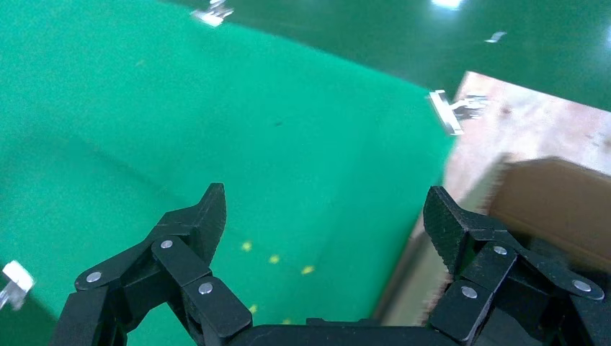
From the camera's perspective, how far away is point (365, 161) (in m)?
0.486

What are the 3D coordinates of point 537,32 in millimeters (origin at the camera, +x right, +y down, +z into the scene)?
(348, -217, 471)

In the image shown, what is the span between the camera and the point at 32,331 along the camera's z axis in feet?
1.877

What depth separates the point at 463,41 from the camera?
1.627 ft

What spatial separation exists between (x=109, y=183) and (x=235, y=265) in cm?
31.1

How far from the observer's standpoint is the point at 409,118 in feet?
1.588

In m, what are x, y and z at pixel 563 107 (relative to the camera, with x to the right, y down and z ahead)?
(0.360, -0.097, 0.439)

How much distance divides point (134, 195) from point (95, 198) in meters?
0.091

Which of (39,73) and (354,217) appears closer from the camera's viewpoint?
(354,217)

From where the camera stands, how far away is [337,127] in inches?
19.98

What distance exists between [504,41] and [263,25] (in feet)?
1.354

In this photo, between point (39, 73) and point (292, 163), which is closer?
point (292, 163)

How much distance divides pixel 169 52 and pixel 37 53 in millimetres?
365

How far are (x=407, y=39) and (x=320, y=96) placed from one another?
0.173m

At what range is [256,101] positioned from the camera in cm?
55.5

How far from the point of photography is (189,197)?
54.8 cm

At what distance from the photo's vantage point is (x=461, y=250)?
11.6 cm

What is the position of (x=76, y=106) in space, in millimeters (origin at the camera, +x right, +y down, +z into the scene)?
(-491, -149, 660)

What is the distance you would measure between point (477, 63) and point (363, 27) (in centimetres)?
19.5

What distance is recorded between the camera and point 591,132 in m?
0.424
